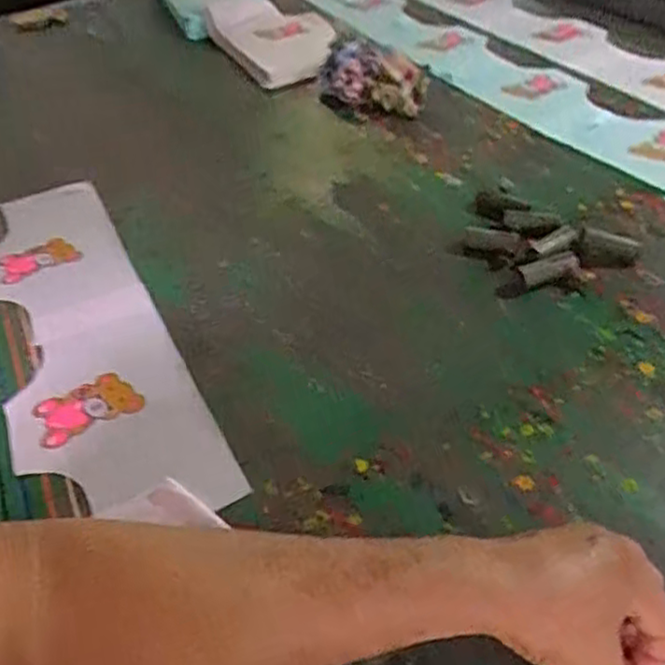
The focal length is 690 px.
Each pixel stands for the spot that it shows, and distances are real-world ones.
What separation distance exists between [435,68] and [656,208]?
0.50 m

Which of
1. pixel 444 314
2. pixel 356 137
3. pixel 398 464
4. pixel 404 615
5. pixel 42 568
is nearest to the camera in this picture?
pixel 42 568

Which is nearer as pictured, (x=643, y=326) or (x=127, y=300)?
(x=643, y=326)

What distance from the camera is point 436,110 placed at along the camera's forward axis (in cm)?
101.2

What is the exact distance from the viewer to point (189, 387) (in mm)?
607

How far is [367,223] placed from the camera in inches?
31.64

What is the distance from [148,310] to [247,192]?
0.927ft

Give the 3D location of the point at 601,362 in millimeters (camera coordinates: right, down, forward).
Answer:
(233, 26, 597)

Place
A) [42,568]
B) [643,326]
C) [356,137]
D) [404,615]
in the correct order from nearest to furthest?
[42,568], [404,615], [643,326], [356,137]

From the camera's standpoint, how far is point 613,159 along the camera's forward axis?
89.1cm

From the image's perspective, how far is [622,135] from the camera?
931 millimetres

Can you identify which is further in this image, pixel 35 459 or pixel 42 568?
pixel 35 459

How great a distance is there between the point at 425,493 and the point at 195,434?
0.644 ft

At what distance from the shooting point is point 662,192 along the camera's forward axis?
2.654 ft

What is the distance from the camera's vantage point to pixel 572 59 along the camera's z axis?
1.30 m

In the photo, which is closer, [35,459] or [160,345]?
[35,459]

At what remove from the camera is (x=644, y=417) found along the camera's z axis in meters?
0.55

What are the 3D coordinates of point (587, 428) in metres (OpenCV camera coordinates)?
(0.201, 0.076, 0.543)

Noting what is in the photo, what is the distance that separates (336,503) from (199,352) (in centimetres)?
21.7

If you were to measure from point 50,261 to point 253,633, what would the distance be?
0.59 meters

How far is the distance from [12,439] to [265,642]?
355mm

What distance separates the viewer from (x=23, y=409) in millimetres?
599

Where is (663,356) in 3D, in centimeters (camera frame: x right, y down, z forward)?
(28.9, 2.1, 60.0)
